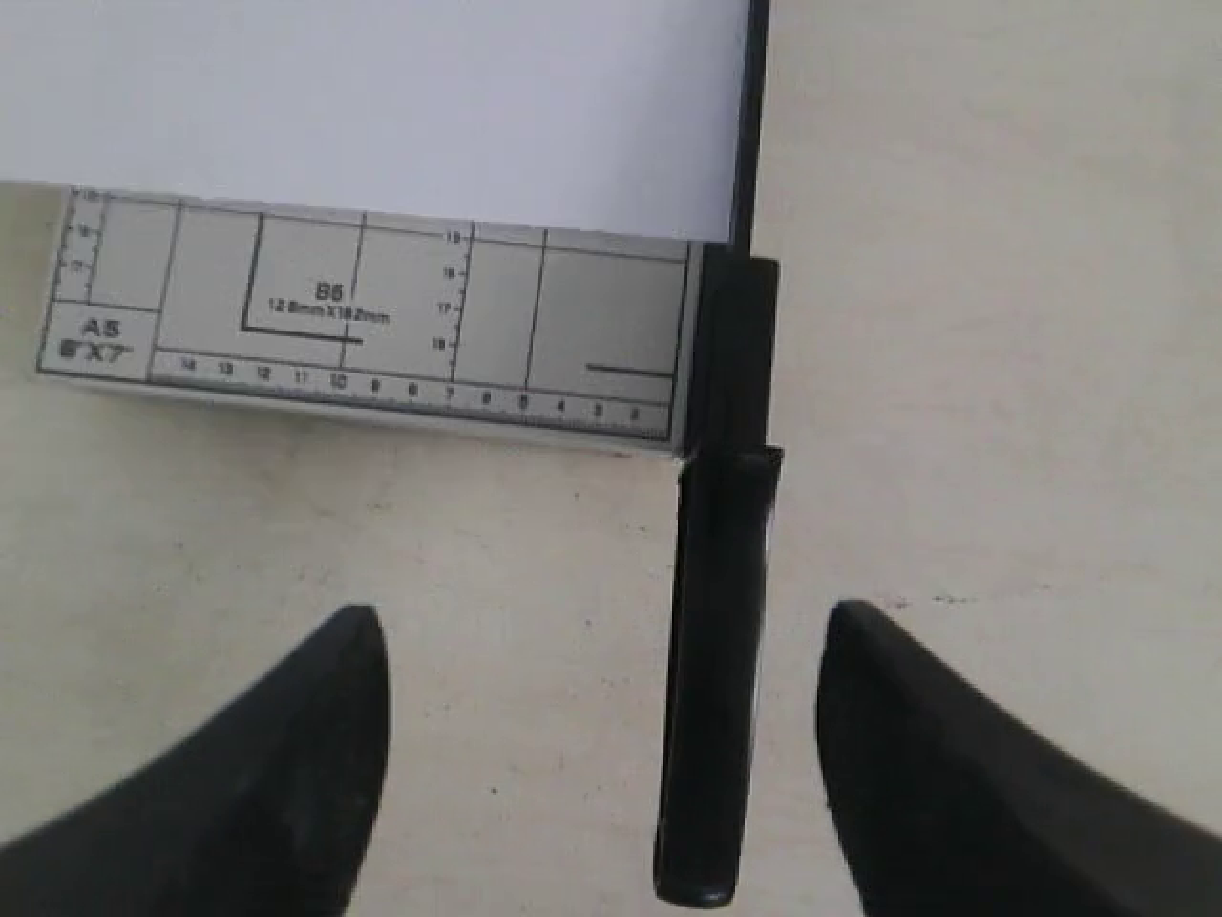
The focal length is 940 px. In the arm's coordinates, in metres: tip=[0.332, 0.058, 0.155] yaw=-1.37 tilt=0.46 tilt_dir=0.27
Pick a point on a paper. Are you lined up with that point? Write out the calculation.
Paper: at (537, 113)
Where the gripper would land: (613, 581)
Gap right in the picture ≈ -0.023 m
Gap up in the picture ≈ 0.130 m
Picture right, in the arm's axes = (cos(yaw), sin(yaw)) = (cos(-1.37), sin(-1.37)) = (0.199, -0.980)
Picture up, in the arm's axes = (-sin(yaw), cos(yaw)) = (0.980, 0.199)
Move = gap right × picture right + gap up × picture up = -0.023 × (0.199, -0.980) + 0.130 × (0.980, 0.199) = (0.123, 0.048) m
Goal = tip + move = (0.332, 0.058) + (0.123, 0.048) = (0.455, 0.106) m
Length of the move = √(0.123² + 0.048²) = 0.132 m
Lined up (within 0.02 m)? 0.132 ≥ 0.02, so no
